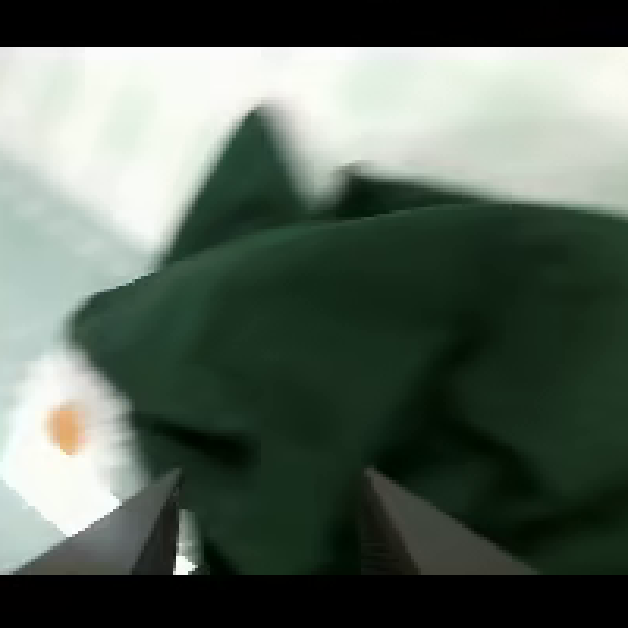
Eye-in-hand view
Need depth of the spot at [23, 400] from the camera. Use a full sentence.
The spot at [23, 400] sits 519 millimeters from the camera.

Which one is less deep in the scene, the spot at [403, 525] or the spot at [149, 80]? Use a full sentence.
Of the spot at [403, 525] and the spot at [149, 80], the shallower in depth is the spot at [403, 525].

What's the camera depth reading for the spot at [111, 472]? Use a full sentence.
Seen from the camera, the spot at [111, 472] lies at a depth of 474 millimeters.

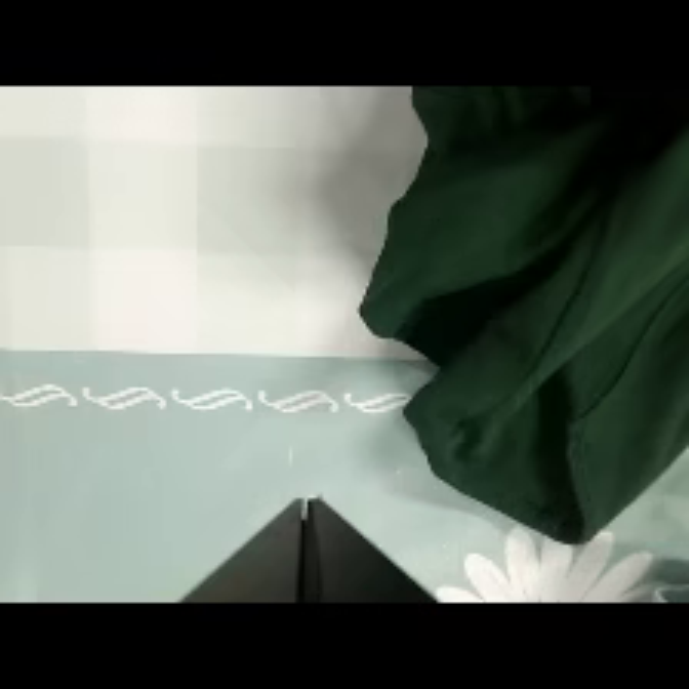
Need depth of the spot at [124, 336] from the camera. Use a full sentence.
The spot at [124, 336] sits 290 millimeters from the camera.

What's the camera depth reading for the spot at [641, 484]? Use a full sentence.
Seen from the camera, the spot at [641, 484] lies at a depth of 291 millimeters.

